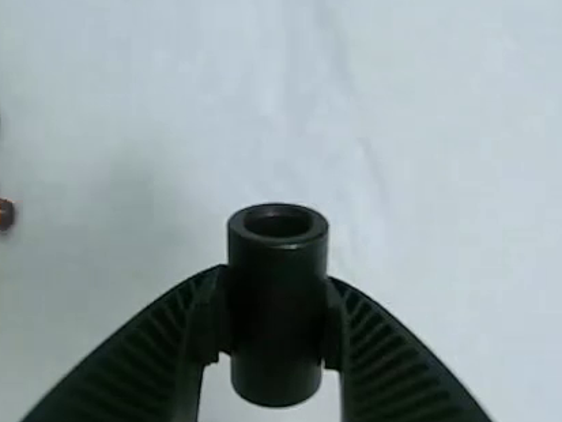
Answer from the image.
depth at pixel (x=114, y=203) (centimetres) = 18.6
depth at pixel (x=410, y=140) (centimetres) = 18.3
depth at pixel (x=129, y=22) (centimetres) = 18.4
